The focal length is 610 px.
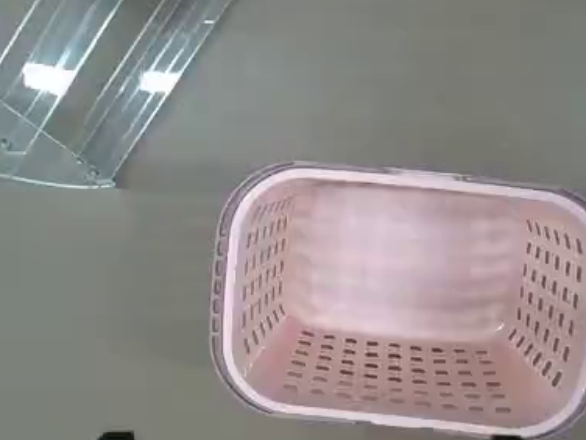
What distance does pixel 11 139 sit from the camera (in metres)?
0.583

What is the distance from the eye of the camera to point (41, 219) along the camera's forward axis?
664 mm

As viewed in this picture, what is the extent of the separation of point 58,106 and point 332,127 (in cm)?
28.0

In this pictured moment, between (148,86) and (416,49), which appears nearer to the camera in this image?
(416,49)

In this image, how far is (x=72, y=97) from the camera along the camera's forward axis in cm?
64.0

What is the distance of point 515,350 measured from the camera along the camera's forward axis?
56.1 cm

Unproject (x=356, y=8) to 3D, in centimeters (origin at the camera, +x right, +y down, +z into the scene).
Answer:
(6.2, -20.6, 59.4)

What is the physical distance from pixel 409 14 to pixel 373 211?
7.66 inches

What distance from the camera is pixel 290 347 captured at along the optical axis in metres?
0.571

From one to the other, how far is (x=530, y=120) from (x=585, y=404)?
0.922 ft

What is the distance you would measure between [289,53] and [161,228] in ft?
0.729

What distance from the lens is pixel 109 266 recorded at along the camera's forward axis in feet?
2.166

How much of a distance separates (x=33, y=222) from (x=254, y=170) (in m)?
0.244

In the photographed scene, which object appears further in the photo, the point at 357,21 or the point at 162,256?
the point at 162,256

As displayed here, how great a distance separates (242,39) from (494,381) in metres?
0.407

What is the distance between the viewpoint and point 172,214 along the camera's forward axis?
2.113ft

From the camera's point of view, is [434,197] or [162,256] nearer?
[434,197]

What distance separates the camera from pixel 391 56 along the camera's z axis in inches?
23.43

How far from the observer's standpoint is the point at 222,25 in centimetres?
61.4

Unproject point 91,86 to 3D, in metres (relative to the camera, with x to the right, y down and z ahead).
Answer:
(-0.202, -0.134, 0.636)

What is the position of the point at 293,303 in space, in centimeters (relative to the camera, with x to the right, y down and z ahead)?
(0.2, 8.7, 62.9)
